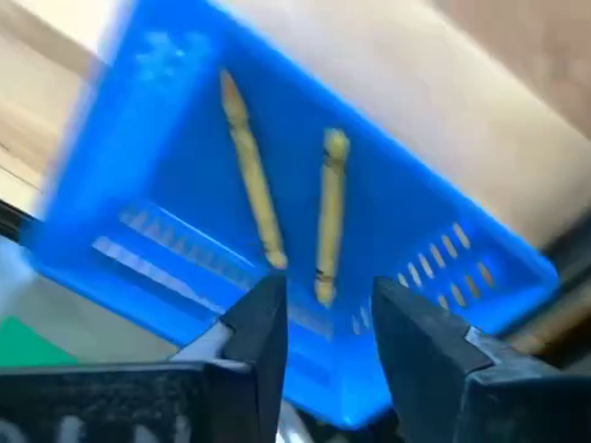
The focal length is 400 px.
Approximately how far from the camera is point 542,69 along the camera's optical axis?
15.1 cm

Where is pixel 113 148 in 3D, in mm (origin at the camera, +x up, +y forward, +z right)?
(27, 147, -67)

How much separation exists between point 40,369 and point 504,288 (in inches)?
5.67

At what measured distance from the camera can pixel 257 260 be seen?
0.203 meters

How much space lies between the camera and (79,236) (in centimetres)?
15.7

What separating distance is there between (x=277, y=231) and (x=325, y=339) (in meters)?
0.063

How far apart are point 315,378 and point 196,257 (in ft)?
0.260

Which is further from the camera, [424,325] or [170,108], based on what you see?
[170,108]

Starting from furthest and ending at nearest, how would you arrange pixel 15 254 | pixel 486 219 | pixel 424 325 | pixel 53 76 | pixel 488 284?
pixel 15 254
pixel 53 76
pixel 488 284
pixel 486 219
pixel 424 325

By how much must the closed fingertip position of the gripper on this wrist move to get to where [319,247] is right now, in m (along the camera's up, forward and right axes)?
(0.006, 0.082, -0.001)

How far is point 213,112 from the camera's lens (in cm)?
16.7

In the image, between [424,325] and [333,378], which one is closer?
[424,325]

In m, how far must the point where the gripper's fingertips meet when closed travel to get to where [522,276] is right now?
0.070

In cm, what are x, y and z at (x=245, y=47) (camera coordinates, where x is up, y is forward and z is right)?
(6.5, 14.9, -1.8)

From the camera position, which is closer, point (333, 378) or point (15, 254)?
point (333, 378)

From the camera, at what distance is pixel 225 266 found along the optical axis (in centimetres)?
19.7

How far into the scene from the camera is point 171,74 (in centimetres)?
14.8

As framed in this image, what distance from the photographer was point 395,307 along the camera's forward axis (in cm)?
8.5

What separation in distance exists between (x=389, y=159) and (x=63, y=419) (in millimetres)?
153

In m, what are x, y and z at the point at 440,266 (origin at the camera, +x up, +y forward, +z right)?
(-0.020, 0.173, 0.063)

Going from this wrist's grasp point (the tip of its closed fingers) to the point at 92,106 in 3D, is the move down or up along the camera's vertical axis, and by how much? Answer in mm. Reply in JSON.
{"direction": "up", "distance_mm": 52}

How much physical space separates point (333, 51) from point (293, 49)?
0.050 feet

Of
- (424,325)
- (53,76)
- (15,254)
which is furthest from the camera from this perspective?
(15,254)

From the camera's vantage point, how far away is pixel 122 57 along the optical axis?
0.112m

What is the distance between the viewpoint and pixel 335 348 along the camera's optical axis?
20.3 centimetres

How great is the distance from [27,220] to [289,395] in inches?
6.32

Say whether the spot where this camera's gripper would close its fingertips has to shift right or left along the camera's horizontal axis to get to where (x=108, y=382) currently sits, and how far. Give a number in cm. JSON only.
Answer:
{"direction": "left", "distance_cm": 2.9}
